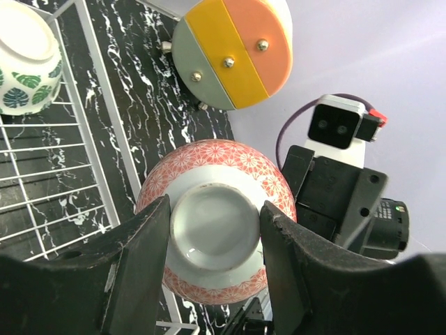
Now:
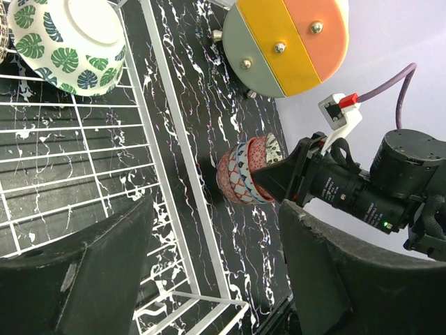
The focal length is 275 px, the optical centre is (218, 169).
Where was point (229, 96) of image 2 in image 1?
[180, 108]
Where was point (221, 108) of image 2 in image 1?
[172, 121]
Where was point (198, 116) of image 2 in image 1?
[147, 130]
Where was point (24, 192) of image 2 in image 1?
out of view
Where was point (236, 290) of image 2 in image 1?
[190, 306]
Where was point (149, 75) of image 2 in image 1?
[92, 88]
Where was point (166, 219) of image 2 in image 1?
hidden
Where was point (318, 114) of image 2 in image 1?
[269, 125]
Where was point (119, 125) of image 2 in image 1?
[57, 144]
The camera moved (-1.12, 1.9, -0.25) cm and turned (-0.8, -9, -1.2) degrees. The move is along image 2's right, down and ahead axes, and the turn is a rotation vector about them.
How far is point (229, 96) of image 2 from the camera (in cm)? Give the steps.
In image 1: (180, 108)
Lens distortion: small
Without the rotation = (180, 108) rotated by (0.8, 9, 1.2) degrees = (225, 104)
Parallax in y = 104 - 96 = 8 px, too small to triangulate
Depth by eye ≈ 61.0 cm
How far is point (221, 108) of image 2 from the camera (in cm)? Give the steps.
In image 1: (172, 121)
Lens distortion: small
Without the rotation = (172, 121) rotated by (0.8, 9, 1.2) degrees = (217, 117)
Parallax in y = 117 - 108 = 9 px, too small to triangulate
Depth by eye ≈ 57.9 cm
